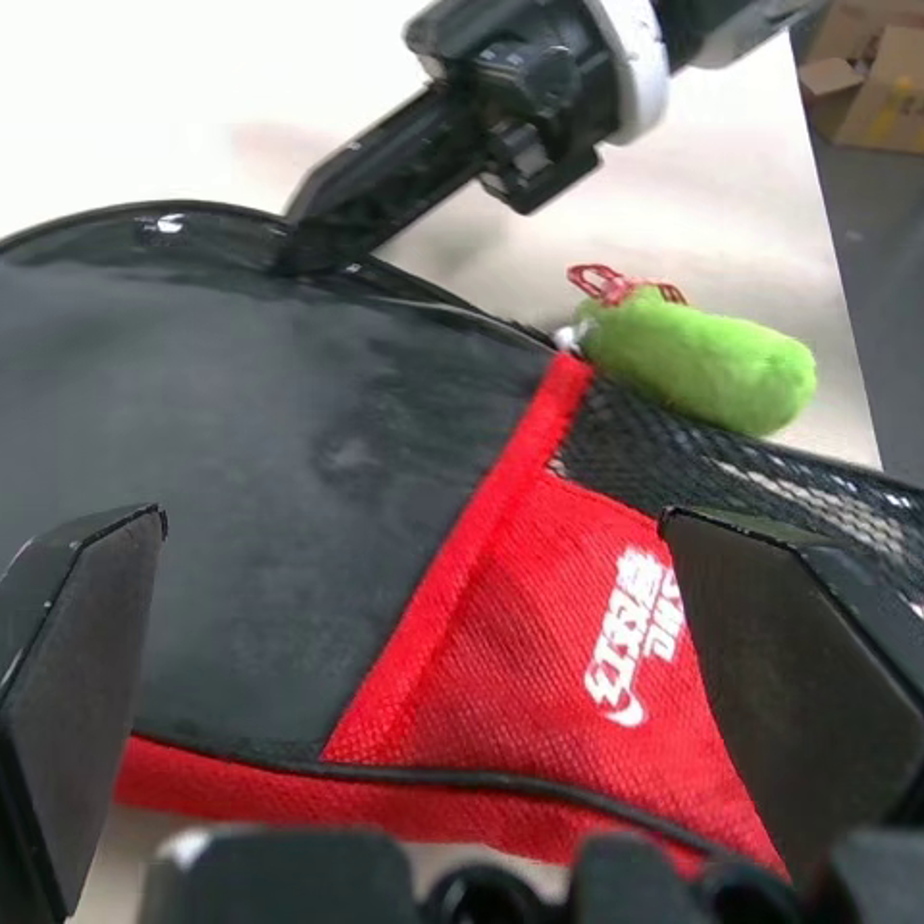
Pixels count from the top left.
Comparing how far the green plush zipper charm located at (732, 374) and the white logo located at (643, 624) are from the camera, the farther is the green plush zipper charm.
